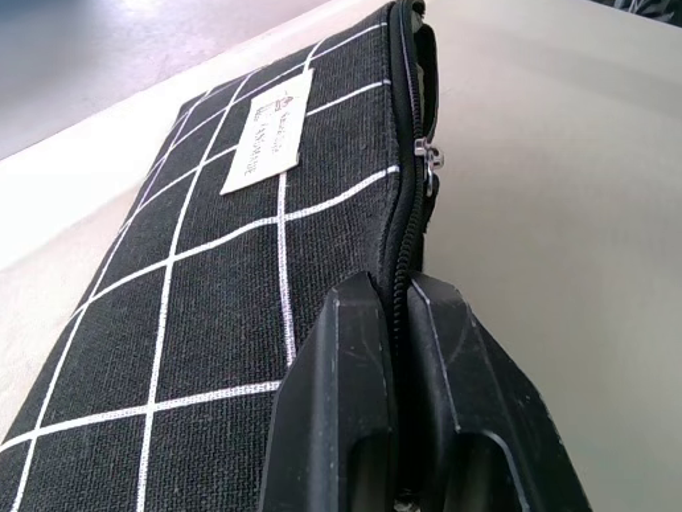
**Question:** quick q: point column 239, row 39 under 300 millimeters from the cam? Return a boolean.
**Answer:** False

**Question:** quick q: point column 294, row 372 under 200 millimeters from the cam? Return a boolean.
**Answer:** True

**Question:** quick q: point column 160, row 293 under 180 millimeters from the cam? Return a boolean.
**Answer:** True

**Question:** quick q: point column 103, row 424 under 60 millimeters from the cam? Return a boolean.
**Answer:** False

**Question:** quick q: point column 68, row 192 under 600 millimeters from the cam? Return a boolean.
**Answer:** True

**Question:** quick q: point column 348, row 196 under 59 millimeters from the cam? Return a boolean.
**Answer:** False

